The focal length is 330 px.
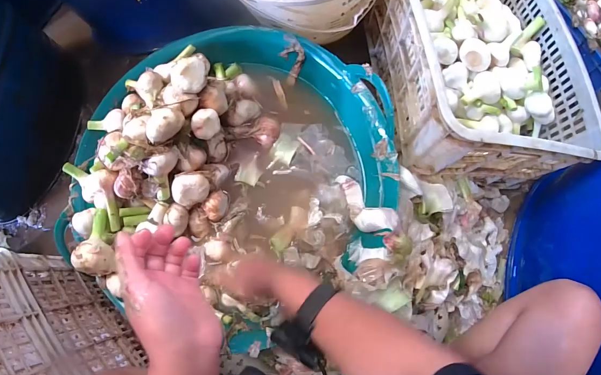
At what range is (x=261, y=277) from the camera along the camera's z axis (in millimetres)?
384

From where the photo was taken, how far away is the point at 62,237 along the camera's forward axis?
444mm

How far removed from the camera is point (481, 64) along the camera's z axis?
0.532 metres

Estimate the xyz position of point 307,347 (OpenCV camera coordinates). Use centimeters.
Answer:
(1.2, 18.3, 35.0)

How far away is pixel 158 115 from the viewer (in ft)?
1.399

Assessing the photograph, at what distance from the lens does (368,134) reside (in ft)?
1.743

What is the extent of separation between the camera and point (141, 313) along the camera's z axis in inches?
7.97

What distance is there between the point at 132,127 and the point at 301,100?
30.4cm

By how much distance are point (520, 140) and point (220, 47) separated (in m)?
0.520

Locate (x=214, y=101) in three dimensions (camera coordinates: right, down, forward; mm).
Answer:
(-130, -137, 492)

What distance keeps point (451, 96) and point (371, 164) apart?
9.50 inches

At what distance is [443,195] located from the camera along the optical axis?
0.562 metres

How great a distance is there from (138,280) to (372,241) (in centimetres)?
38.8

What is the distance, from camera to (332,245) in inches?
21.39

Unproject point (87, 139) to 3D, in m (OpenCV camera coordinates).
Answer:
(-0.384, -0.101, 0.512)

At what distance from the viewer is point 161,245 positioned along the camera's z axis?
28.0 cm

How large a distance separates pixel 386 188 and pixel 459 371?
31.7cm
